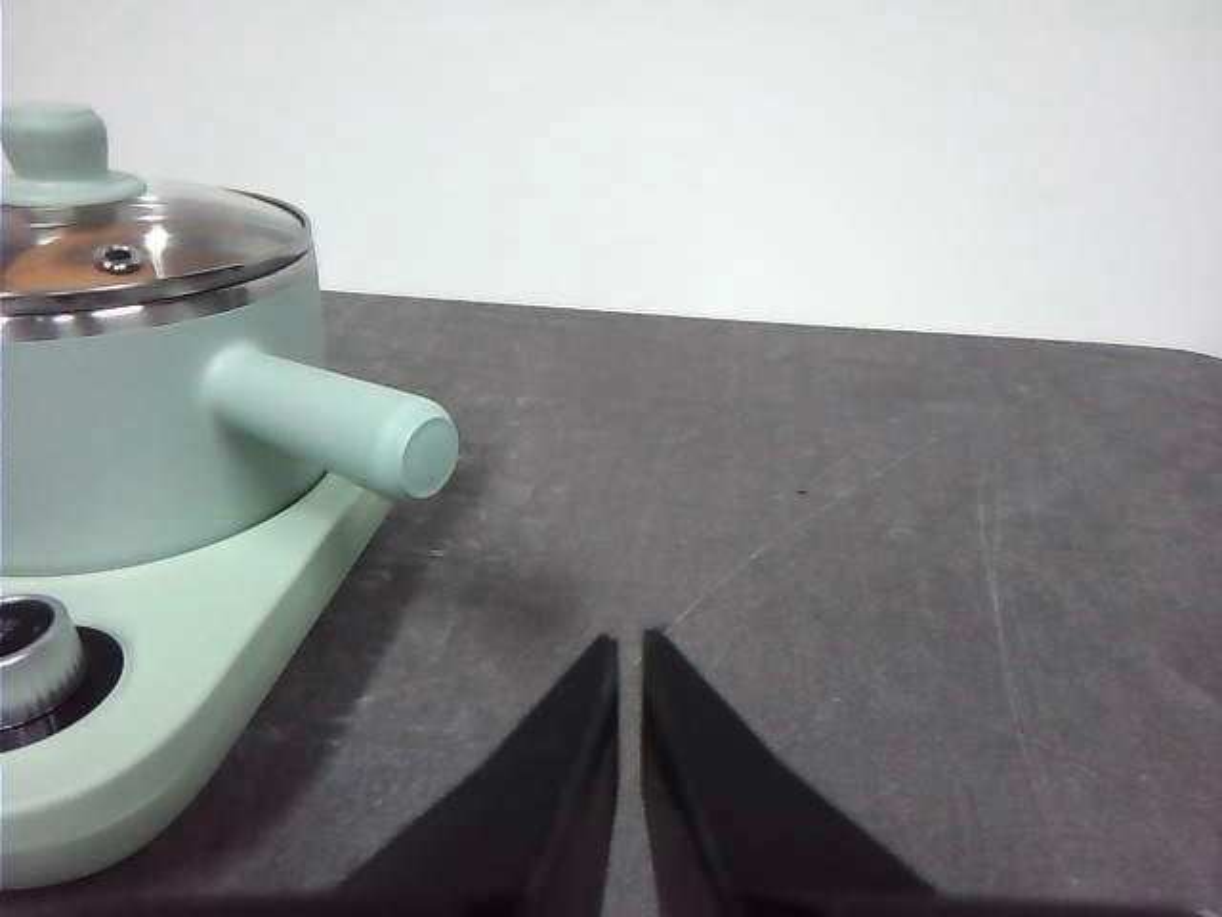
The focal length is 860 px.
Could you tell me whether the handle would fit into a gap 2 inches wide? Write 1 for yes and 0 for no. -> 1
How far apart, point to point, are the steamer @ column 115, row 430 and the lid @ column 144, row 241? -> 2.4 inches.
How far does the camera sit from the handle? -> 9.9 inches.
